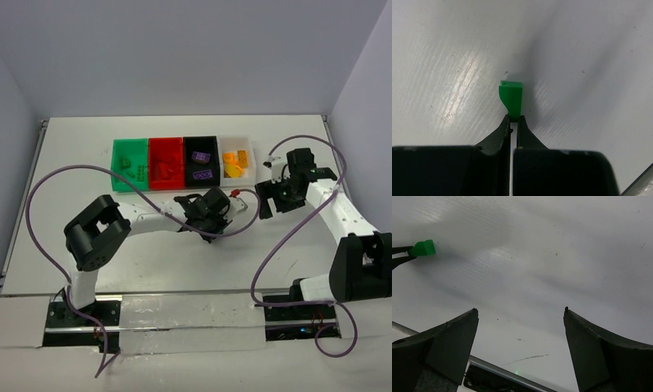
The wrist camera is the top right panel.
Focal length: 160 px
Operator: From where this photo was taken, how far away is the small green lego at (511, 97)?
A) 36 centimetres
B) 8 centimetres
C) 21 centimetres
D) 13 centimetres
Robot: D
